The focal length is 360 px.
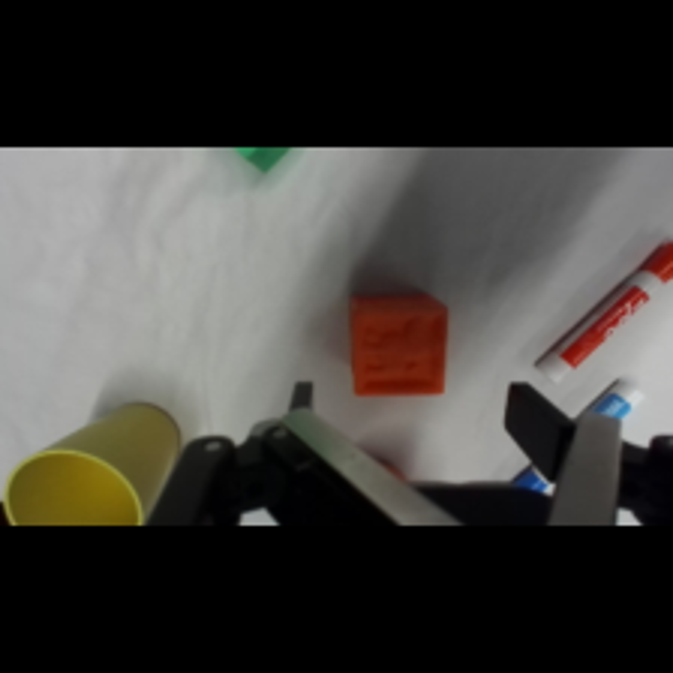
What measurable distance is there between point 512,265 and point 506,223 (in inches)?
1.16

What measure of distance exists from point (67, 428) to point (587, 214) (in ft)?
1.38

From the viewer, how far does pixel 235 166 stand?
240 millimetres

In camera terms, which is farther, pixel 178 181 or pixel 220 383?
pixel 220 383

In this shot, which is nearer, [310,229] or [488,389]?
[310,229]

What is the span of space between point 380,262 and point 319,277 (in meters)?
0.04

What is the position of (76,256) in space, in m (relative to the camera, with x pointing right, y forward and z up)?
(-0.184, 0.256, 0.060)

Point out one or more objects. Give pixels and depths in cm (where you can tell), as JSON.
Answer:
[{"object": "red-orange cube", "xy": [398, 344], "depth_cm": 22.2}, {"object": "small bright green cube", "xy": [265, 157]}]

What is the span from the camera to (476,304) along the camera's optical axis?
0.27 metres

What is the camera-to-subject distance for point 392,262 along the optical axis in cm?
25.7

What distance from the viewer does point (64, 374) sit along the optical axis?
281 millimetres

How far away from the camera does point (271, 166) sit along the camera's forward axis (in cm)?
24.0

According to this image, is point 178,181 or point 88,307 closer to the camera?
point 178,181

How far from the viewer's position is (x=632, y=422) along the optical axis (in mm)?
291

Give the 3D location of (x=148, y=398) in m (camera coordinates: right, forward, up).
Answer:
(-0.149, 0.286, -0.045)

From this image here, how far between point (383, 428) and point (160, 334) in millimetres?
186

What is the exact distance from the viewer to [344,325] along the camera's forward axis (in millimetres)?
270

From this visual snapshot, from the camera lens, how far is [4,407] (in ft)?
0.95
